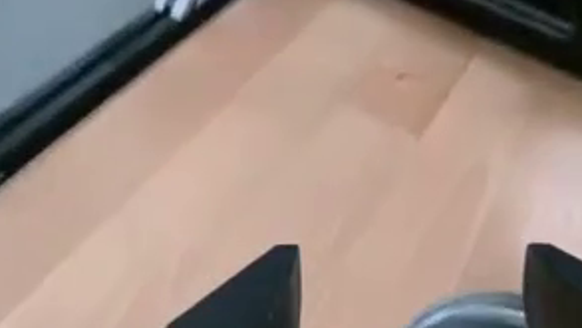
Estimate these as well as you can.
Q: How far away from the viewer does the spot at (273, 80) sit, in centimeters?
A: 35.6
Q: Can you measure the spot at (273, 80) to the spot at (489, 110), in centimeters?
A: 12.2
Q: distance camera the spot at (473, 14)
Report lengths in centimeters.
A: 40.0
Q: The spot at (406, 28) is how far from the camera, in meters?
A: 0.400
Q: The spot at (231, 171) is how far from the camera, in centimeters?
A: 30.8
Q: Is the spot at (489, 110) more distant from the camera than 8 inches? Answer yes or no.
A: yes
